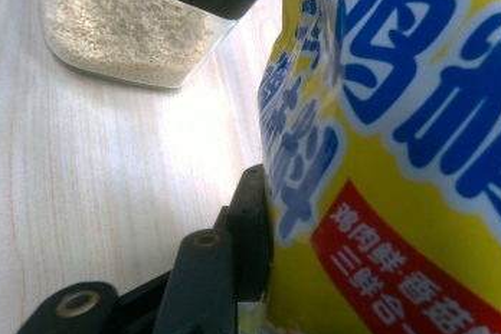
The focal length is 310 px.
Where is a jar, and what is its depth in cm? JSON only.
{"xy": [131, 38], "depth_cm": 14.4}
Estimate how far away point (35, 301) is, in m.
0.116
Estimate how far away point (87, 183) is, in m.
0.140
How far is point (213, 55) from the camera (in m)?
0.222
